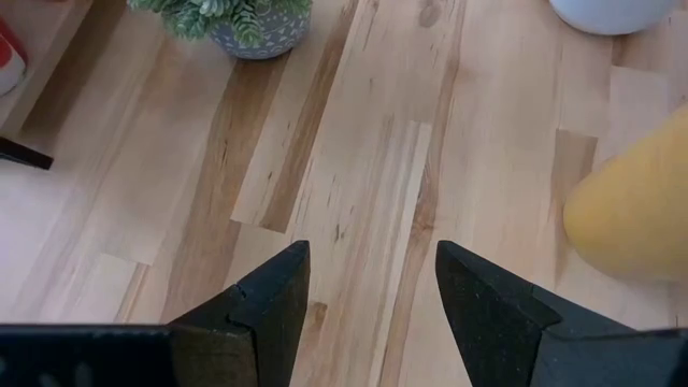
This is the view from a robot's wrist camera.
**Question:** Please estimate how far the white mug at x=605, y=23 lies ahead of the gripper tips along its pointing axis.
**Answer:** 21.3 cm

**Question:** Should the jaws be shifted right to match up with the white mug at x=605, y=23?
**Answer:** Yep

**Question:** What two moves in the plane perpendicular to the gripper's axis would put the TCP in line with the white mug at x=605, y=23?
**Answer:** Right by 19.8 cm, up by 9.2 cm

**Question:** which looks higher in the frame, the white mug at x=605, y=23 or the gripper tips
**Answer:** The white mug at x=605, y=23

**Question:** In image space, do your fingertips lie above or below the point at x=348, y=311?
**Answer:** Above

